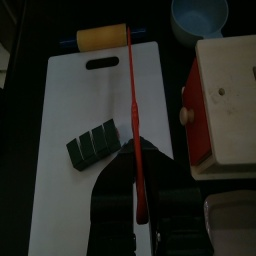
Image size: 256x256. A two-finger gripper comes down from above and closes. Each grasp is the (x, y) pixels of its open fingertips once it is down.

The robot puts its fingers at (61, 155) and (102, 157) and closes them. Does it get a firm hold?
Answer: No

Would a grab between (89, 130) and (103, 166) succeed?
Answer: Yes

